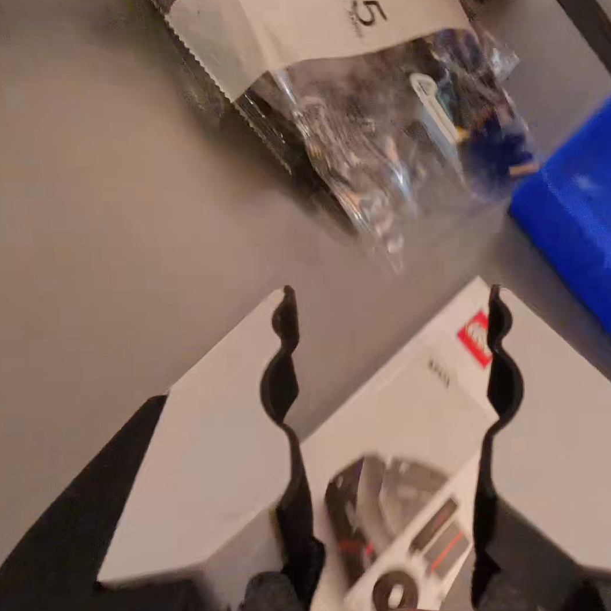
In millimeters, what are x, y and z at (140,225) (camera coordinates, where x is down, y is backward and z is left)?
(-34, -228, 69)

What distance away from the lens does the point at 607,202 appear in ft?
1.013

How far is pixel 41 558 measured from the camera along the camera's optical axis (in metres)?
0.068

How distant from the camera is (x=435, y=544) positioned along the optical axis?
0.676 ft

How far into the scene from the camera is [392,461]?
0.214 m

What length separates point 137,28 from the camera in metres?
0.257

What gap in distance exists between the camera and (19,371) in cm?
20.1

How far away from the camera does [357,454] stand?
21.2 centimetres

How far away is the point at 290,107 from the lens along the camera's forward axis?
22.2cm

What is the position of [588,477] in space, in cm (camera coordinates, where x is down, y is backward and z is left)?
(2.7, -6.5, -4.5)

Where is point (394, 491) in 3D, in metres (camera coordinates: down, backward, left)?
(0.088, -0.210, -0.044)

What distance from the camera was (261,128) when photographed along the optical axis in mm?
234
